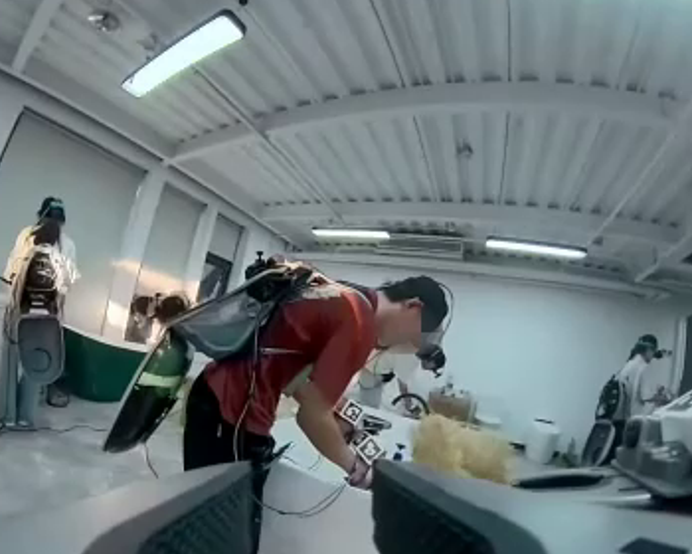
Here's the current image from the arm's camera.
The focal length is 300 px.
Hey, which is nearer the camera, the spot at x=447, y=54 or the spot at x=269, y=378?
spot at x=269, y=378
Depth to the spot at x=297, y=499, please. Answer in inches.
35.4
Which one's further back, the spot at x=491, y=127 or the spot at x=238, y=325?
spot at x=491, y=127
